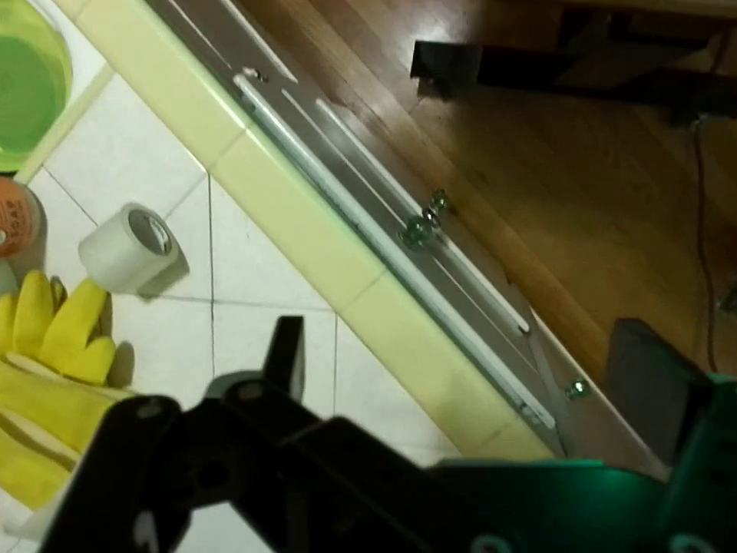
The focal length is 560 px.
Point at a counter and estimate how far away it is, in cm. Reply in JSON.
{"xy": [266, 264], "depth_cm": 46.4}
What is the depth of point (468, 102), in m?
1.281
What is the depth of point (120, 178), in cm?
47.5
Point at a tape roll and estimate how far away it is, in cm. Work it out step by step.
Pixel: (128, 246)
Endpoints: (91, 280), (164, 222)
Apparent size = √((164 − 91)² + (280 − 222)²) = 93 px
Physical size ≈ 7.3 cm
Depth = focal length × physical size ÷ apparent size = 560 × 7.3 ÷ 93 = 44.0 cm
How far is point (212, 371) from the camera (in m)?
0.493
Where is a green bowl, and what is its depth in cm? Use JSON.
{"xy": [6, 88], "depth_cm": 61.5}
